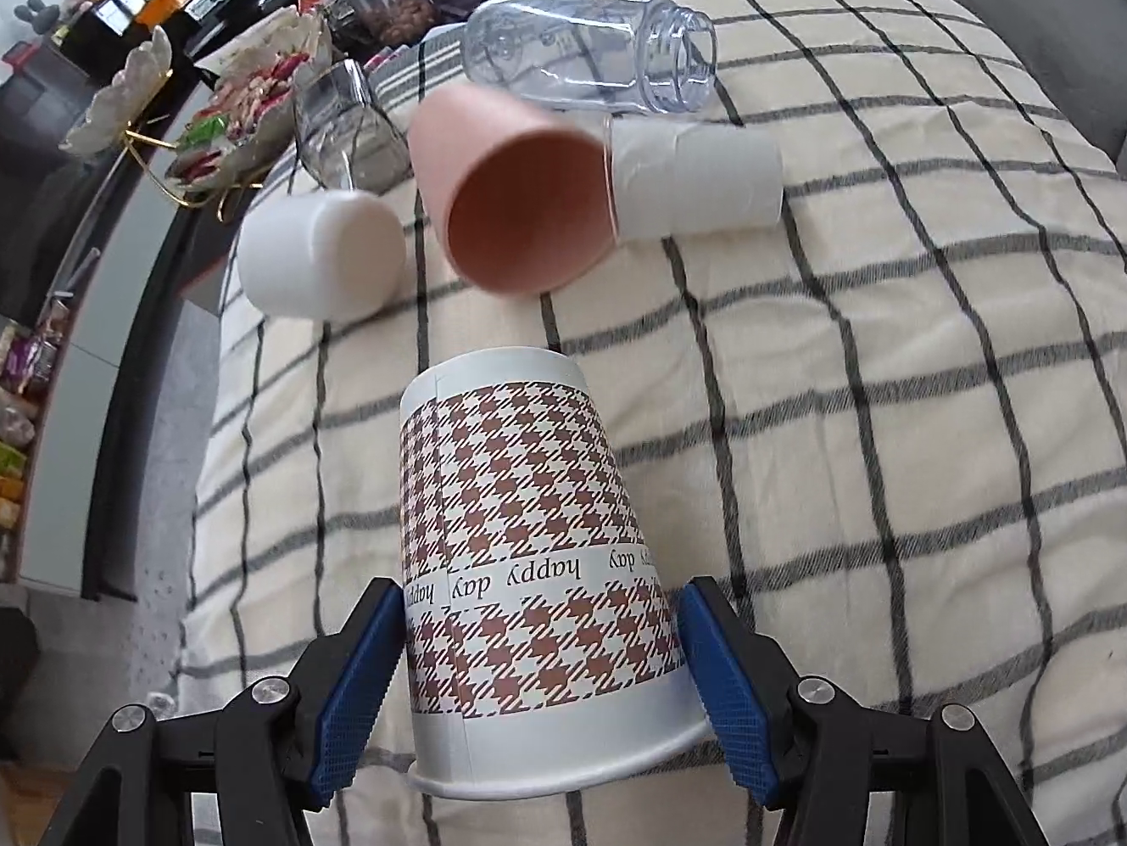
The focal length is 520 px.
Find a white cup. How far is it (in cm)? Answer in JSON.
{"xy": [545, 664], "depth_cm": 8.6}
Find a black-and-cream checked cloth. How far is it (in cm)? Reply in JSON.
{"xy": [923, 416], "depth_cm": 14.1}
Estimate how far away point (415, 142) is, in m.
0.19
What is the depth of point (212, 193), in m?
0.49
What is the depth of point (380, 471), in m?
0.21
